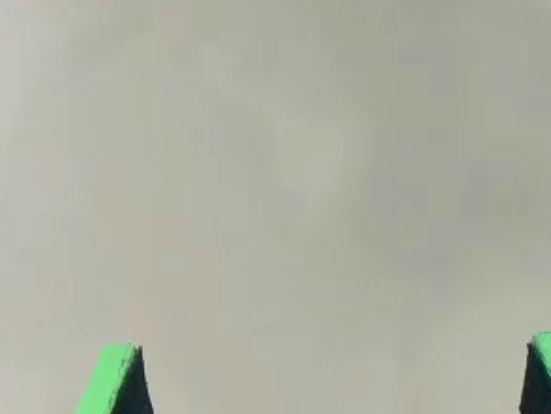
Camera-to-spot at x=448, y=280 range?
374mm
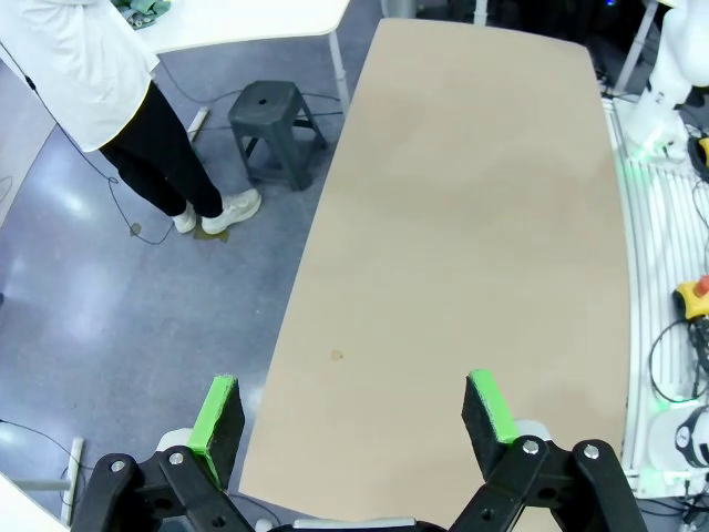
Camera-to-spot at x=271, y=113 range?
1526mm
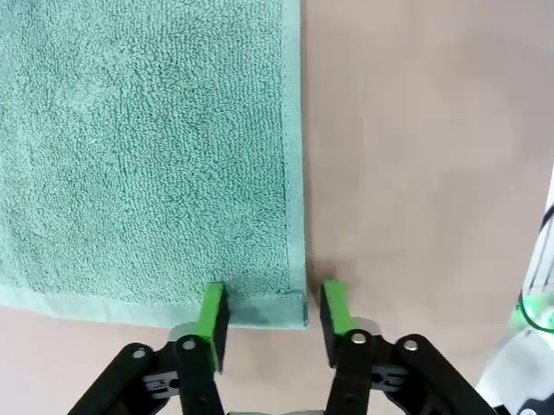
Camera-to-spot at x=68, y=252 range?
149mm
